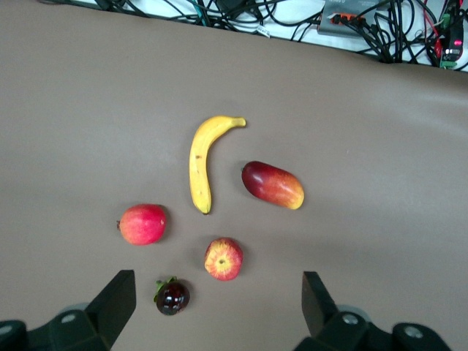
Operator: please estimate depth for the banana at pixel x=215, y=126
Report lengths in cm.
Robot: 52.1 cm, roughly.
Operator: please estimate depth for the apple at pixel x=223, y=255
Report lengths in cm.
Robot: 48.8 cm, roughly.
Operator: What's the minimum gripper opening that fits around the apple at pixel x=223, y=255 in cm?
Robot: Somewhere near 6.5 cm.
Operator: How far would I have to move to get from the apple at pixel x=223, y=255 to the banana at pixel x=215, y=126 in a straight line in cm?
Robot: About 23.2 cm, straight-line.
